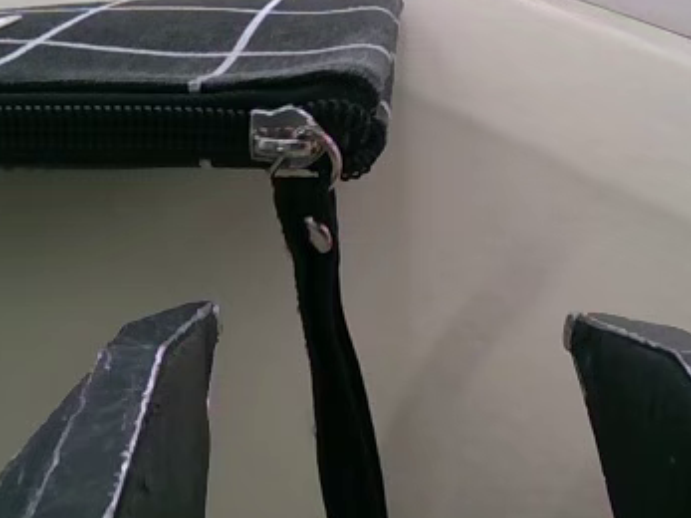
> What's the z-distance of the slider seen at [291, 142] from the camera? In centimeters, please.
10.5 centimeters
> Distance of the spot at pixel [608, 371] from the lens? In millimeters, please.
91 millimeters
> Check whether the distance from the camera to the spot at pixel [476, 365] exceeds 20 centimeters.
No
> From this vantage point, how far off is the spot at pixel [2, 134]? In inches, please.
4.7 inches
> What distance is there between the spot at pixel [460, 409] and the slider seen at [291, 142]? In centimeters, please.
5.3 centimeters
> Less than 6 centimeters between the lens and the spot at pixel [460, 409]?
No
